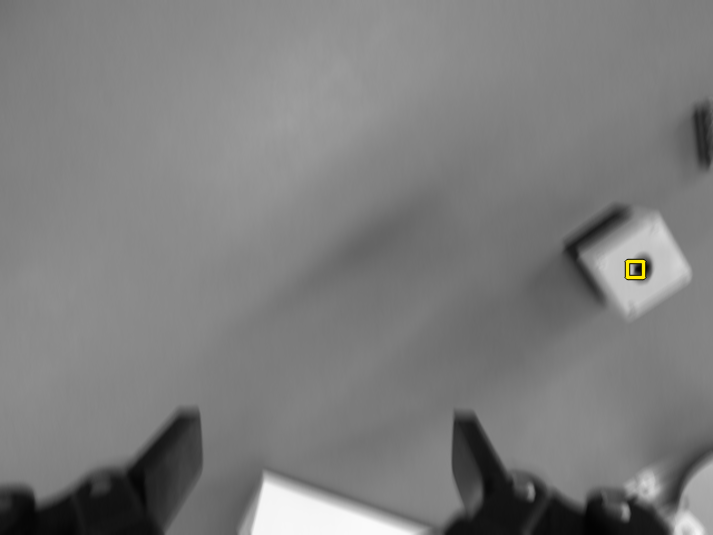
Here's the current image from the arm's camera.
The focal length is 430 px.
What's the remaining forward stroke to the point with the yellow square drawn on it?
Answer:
27.3 centimeters
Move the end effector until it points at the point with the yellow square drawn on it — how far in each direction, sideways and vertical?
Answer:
right 29.4 centimeters; up 2.8 centimeters
